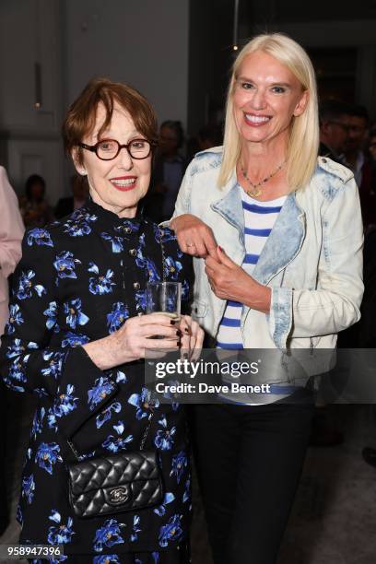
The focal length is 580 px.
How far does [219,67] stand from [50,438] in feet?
30.2

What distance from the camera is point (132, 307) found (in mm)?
1454

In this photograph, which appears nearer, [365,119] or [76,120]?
[76,120]

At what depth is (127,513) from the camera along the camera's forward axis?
145 cm

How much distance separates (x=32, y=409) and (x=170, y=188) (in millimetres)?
2467

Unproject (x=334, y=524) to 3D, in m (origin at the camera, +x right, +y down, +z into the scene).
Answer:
(0.69, 1.14, 2.73)

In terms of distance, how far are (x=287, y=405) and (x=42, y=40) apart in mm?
6188

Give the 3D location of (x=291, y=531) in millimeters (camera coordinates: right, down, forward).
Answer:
(476, 1145, 2670)

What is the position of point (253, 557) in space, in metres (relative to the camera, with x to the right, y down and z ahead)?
(0.18, 0.74, 1.55)

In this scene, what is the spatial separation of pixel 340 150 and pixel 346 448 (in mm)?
1927

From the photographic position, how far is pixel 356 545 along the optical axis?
8.46ft

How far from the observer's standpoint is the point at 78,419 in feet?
4.51

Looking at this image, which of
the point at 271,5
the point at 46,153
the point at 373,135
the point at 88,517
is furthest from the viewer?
the point at 271,5

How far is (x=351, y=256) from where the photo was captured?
160cm

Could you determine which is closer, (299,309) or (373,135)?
(299,309)

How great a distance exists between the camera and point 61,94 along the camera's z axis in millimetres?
6910

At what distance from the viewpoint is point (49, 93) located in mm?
6770

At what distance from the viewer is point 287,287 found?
1.60 meters

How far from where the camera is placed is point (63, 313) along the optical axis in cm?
144

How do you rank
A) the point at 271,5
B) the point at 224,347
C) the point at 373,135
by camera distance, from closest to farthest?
1. the point at 224,347
2. the point at 373,135
3. the point at 271,5

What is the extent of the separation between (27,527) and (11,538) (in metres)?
1.26

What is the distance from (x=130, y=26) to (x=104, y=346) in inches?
251

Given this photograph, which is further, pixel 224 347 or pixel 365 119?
pixel 365 119
